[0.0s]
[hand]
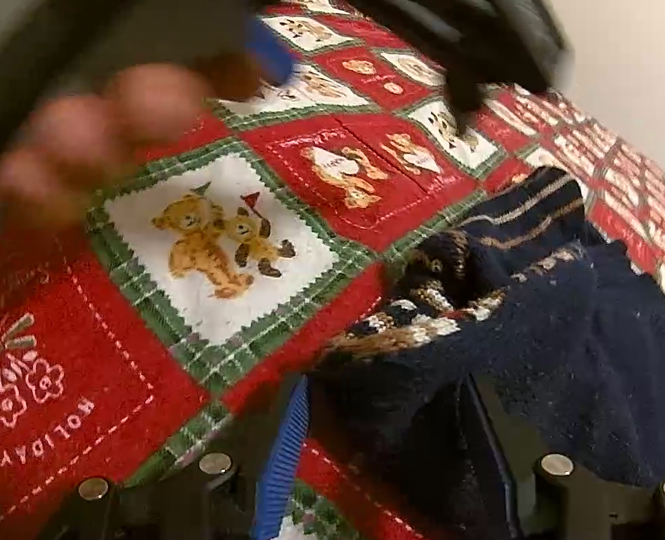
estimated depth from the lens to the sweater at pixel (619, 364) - 6.8 inches
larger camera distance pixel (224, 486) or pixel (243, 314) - pixel (243, 314)
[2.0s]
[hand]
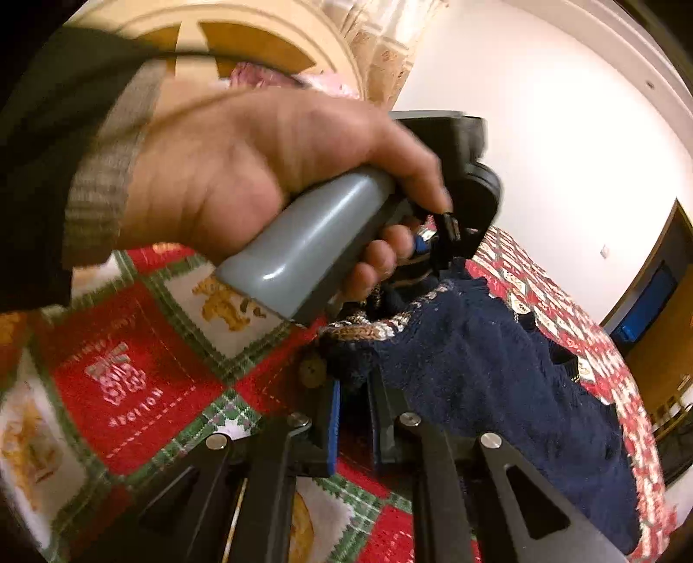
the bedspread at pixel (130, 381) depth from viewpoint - 3.6 inches
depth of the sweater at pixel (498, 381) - 6.9 inches
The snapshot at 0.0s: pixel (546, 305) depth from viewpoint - 6.0 inches
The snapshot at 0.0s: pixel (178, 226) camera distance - 5.9 inches
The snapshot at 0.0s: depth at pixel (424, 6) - 3.7 inches
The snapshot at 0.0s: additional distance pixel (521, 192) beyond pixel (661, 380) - 3.1 inches
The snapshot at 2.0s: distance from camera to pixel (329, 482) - 3.9 inches
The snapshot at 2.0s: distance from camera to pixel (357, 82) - 40.0 inches
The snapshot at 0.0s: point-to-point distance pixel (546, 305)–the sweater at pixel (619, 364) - 2.8 inches
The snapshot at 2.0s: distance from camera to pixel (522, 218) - 65.2 inches
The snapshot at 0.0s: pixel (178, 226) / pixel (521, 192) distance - 8.4 inches
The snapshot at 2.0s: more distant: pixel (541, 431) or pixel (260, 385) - pixel (541, 431)
